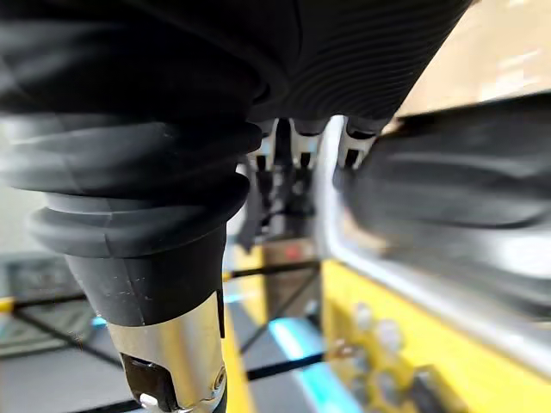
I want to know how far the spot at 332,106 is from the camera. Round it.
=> 0.08 meters
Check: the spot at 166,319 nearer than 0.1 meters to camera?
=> Yes
